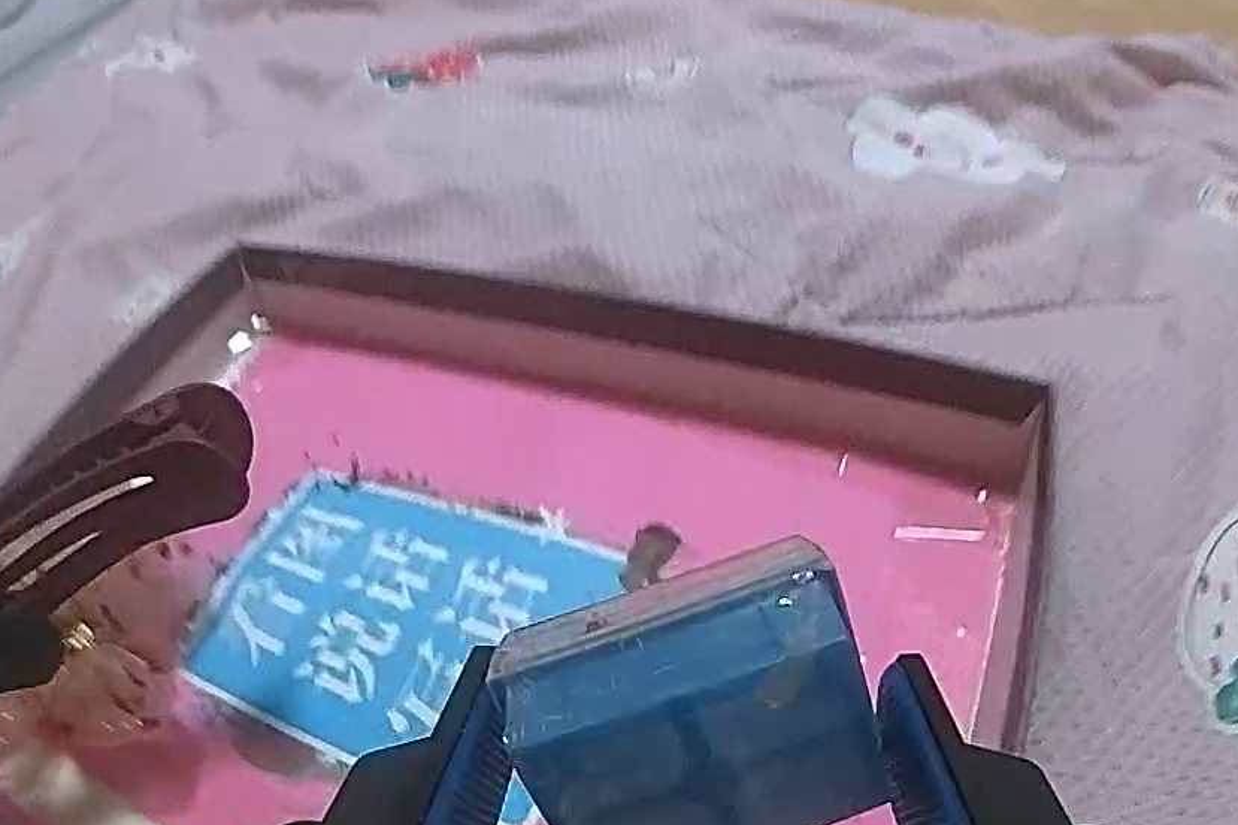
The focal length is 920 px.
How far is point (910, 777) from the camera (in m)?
0.096
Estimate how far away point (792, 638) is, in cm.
10.1
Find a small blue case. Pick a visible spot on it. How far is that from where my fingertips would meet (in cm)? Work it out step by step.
Where the fingertips would meet: at (704, 701), depth: about 12.9 cm
Small blue case: at (684, 724), depth: about 10.0 cm
Ahead = object depth - fingertip depth = 10.0 - 12.9 = -2.9 cm
Right of the fingertips: about -0.3 cm
Down from the fingertips: about -0.5 cm
Total distance = sqrt(ahead^2 + right^2 + down^2) = sqrt((-2.9)^2 + (-0.3)^2 + (-0.5)^2) = 3.0 cm
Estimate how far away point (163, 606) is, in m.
0.227
